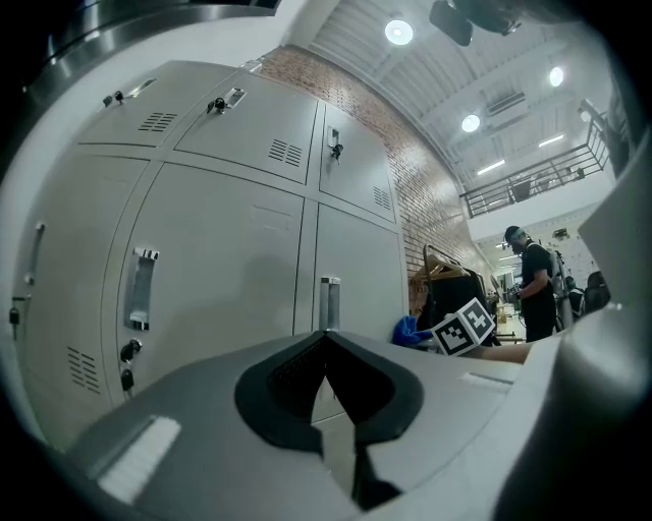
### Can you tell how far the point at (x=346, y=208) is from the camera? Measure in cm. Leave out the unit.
33.7

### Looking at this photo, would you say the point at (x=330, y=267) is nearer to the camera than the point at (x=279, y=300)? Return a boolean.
false

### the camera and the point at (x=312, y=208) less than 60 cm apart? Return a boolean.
true

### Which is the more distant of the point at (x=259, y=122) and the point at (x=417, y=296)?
point at (x=417, y=296)

